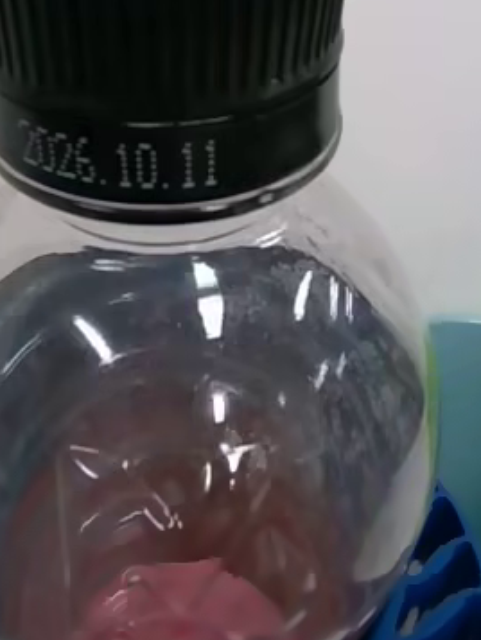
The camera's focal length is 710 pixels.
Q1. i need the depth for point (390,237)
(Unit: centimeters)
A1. 33.8 centimeters

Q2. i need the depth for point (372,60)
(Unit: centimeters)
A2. 28.0 centimeters

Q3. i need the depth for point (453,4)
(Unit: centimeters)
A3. 27.9 centimeters

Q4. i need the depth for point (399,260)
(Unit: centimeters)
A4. 33.4 centimeters

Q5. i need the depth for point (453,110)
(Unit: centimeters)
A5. 31.0 centimeters

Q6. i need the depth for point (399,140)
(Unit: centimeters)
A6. 30.8 centimeters

